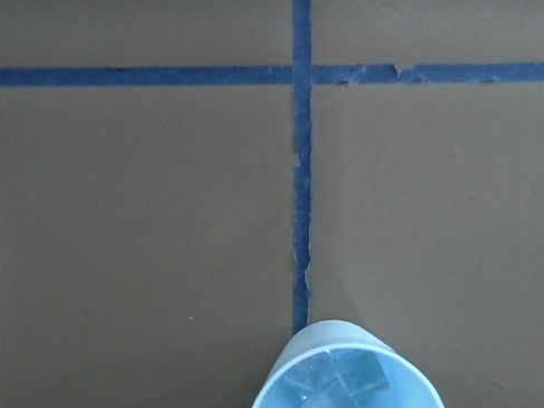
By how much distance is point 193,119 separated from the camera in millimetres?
274

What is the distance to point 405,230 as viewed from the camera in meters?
0.27

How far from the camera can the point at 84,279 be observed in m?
0.28

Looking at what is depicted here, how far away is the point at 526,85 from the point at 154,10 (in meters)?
0.20

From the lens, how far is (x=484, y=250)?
10.52 inches

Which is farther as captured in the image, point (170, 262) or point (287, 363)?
point (170, 262)

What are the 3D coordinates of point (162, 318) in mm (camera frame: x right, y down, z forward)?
(-58, 61, 277)

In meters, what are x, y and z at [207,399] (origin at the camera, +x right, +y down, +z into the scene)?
(-0.034, 0.104, 0.276)

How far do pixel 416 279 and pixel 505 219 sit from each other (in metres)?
0.06

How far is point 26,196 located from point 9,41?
8.1 centimetres

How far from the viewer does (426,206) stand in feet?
0.88

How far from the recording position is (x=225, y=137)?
10.76 inches

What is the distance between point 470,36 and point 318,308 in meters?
0.16

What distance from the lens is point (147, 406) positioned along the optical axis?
27.8cm

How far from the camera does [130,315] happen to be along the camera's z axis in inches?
10.92

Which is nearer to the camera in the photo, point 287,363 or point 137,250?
point 287,363

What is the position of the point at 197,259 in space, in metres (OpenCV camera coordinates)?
(-0.039, 0.029, 0.275)

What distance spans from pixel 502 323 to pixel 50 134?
0.26 m

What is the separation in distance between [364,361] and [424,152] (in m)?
0.11

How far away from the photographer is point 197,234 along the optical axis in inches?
10.82
